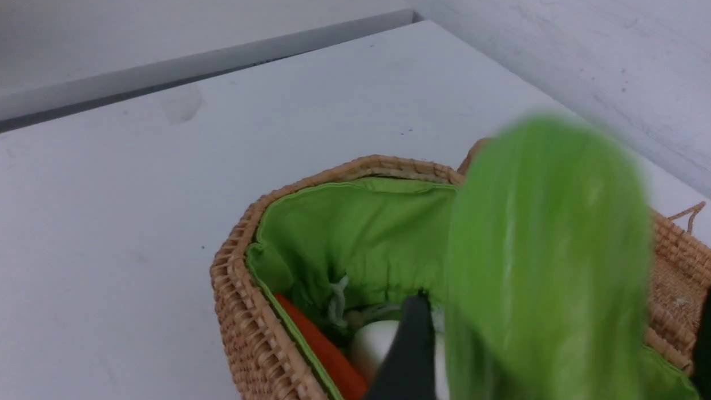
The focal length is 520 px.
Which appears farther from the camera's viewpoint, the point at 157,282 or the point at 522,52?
the point at 522,52

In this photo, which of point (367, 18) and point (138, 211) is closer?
point (138, 211)

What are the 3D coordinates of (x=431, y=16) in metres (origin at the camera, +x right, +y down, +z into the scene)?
(0.124, -0.298, 0.848)

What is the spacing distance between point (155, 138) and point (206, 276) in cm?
22.8

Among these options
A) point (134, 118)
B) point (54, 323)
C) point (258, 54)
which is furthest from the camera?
point (258, 54)

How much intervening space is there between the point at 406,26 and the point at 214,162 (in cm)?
42.8

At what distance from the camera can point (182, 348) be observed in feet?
1.297

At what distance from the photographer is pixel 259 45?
0.772 metres

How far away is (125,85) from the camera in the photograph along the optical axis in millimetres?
704

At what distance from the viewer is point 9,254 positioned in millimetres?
468

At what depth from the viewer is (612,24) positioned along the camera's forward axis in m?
0.568

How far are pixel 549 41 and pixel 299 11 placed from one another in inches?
15.18

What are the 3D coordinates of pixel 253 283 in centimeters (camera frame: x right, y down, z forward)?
(-5.5, 4.5, 27.8)

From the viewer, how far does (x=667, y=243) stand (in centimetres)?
40.9

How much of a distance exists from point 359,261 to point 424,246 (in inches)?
1.78

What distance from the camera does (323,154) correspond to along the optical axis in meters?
0.579

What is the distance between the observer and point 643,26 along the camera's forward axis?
535 mm

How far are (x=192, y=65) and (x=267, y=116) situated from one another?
178mm

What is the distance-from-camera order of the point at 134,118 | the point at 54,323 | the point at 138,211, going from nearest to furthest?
1. the point at 54,323
2. the point at 138,211
3. the point at 134,118

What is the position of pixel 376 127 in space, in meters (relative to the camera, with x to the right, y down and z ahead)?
(0.026, -0.087, 0.620)

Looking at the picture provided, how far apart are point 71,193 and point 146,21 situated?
30.7cm

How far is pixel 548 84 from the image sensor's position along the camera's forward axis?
2.214 feet

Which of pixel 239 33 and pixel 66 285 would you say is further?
pixel 239 33
